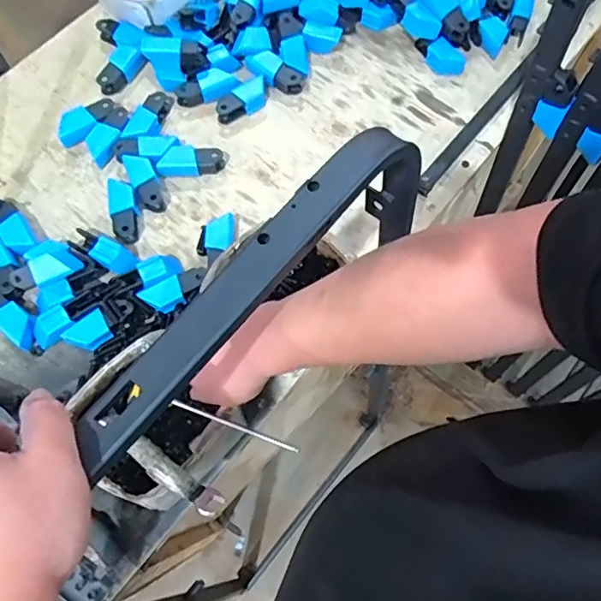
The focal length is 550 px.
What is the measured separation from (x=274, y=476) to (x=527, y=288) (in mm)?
1078

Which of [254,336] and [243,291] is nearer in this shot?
[243,291]

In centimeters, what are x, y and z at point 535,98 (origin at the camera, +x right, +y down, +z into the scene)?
(27.9, -24.0, 64.9)

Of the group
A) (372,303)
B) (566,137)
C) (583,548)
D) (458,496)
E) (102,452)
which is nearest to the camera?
(583,548)

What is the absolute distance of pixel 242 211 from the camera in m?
0.720

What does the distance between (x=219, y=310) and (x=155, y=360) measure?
0.167 ft

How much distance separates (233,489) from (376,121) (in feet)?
2.968

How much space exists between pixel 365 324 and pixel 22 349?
0.452 meters

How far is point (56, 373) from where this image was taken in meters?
0.651

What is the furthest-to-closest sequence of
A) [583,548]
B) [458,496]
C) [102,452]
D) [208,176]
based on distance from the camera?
[208,176] > [102,452] > [458,496] > [583,548]

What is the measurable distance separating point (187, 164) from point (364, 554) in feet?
1.855

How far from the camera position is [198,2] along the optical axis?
80.3cm

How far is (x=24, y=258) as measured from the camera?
2.228 feet

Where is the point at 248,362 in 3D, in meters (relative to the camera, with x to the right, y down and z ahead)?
(-0.045, 0.054, 0.475)

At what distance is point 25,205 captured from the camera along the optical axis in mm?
728

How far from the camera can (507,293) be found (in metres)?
0.332

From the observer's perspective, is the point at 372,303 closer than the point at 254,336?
Yes

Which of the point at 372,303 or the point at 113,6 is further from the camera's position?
the point at 113,6

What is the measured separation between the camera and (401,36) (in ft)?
2.701

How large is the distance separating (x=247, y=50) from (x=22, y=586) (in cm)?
73.7

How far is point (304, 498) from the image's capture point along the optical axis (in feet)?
4.262

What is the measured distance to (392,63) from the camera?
0.808 metres

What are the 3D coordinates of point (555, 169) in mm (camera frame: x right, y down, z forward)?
(324, -166, 696)
